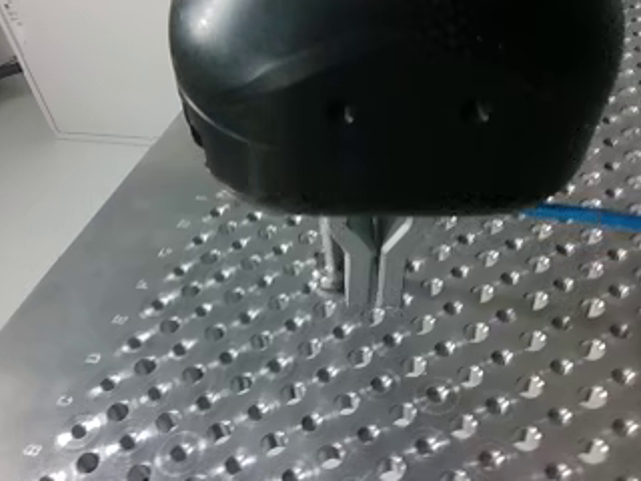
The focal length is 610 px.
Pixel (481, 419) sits 0.20 m from the camera.
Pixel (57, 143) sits 1.70 m from the camera.
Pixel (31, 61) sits 1.55 m from the camera.
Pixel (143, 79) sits 1.49 m from the camera.
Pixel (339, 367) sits 0.22 m from the camera.
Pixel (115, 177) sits 1.55 m from the camera.
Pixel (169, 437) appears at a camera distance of 0.21 m.
